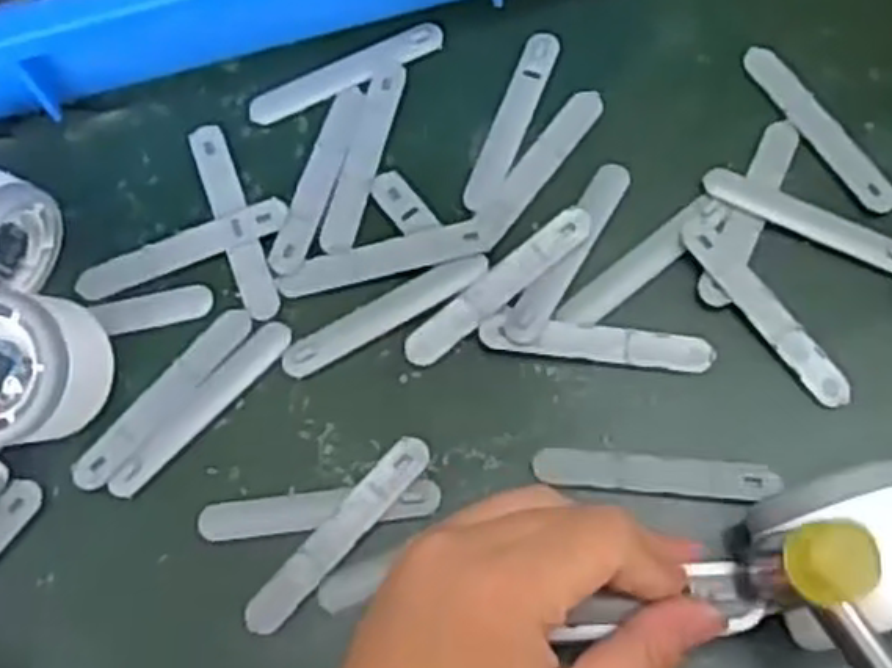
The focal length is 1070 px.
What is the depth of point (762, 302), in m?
0.443
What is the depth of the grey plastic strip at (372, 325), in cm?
45.5
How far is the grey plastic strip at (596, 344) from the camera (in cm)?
44.6
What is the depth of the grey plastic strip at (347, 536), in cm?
42.3
